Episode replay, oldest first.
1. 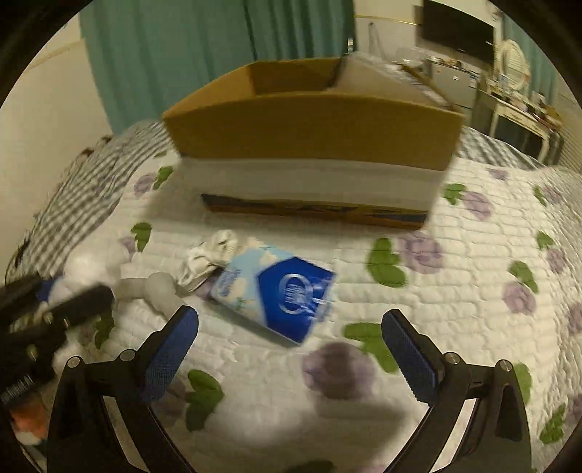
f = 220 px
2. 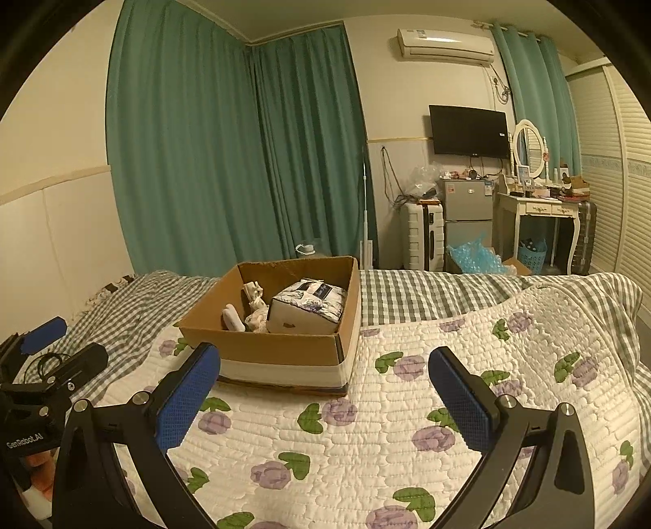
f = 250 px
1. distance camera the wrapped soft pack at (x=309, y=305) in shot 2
Approx. 10.8 inches
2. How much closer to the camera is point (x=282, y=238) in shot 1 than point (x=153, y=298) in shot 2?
15.4 inches
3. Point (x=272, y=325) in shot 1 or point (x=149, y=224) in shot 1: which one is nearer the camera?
Point (x=272, y=325) in shot 1
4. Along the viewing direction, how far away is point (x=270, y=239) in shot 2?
Approx. 84.6 inches
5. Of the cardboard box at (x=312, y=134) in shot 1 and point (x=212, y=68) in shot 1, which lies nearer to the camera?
The cardboard box at (x=312, y=134) in shot 1
